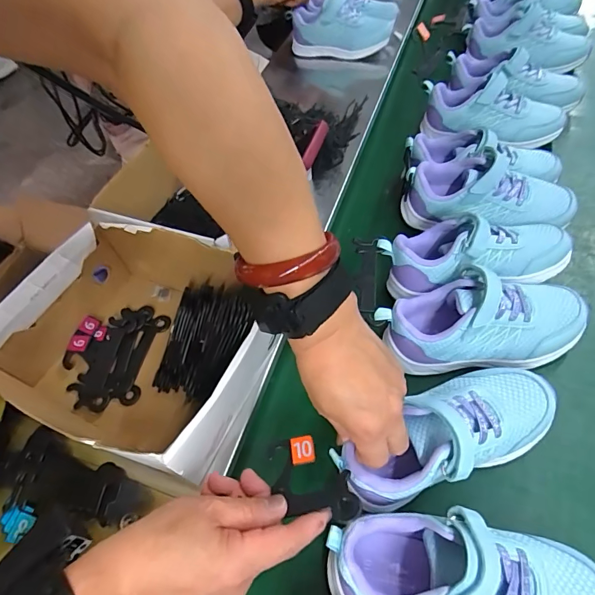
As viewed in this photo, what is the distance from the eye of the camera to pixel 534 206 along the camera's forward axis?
1.514 ft

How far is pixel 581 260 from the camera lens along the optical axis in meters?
0.466

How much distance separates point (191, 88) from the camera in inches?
7.35

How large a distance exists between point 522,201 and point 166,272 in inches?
16.20

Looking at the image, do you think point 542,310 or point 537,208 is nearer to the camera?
point 542,310

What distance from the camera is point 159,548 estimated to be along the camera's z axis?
0.244 m

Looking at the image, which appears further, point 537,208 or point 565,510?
point 537,208

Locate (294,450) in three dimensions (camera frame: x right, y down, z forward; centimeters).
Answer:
(-0.3, 12.0, 32.3)

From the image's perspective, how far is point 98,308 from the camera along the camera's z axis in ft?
1.568

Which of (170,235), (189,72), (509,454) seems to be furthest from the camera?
(170,235)

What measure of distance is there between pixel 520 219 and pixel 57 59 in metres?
0.450

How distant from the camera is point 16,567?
260mm

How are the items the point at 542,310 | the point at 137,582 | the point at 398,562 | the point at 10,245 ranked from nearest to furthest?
the point at 137,582 → the point at 398,562 → the point at 542,310 → the point at 10,245

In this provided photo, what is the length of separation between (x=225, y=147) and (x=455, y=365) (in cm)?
30.3

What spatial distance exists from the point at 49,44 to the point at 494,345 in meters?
0.386

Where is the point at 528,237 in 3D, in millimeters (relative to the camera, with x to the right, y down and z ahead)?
(238, -61, 423)

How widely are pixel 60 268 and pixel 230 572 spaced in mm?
342

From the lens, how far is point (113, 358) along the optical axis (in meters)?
0.441

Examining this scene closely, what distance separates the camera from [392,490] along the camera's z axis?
30.9cm

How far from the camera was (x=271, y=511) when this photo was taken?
279 mm

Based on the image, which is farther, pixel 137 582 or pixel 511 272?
pixel 511 272

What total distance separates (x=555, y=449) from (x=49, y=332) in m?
0.499

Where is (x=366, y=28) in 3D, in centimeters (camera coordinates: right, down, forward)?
(12.2, -47.3, 72.3)
